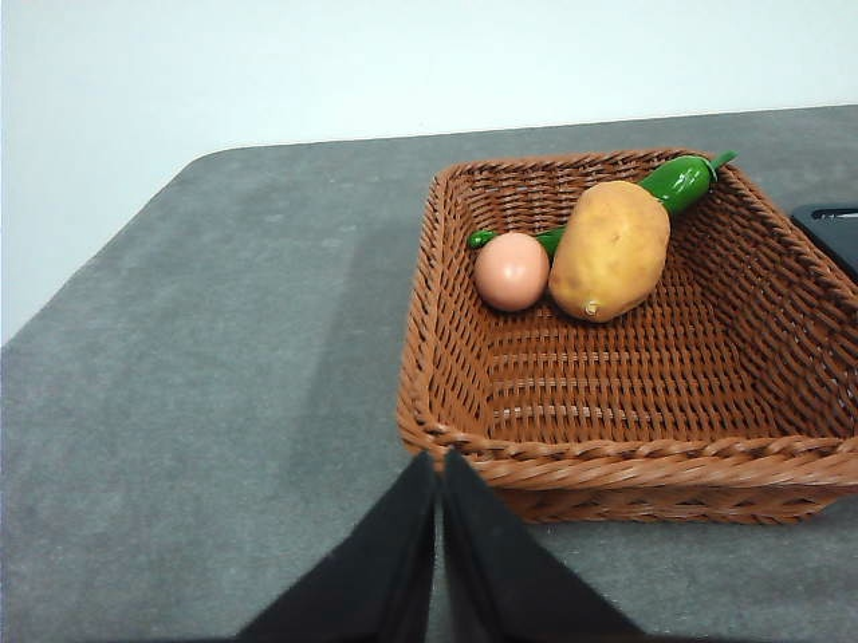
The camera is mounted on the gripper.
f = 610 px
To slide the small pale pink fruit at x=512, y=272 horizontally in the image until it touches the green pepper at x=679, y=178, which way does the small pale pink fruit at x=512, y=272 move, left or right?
right
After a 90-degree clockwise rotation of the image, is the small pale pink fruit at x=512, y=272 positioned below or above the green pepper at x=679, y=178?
above
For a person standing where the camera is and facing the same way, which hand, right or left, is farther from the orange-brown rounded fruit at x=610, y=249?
left
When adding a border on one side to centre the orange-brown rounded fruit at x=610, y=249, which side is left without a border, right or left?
left
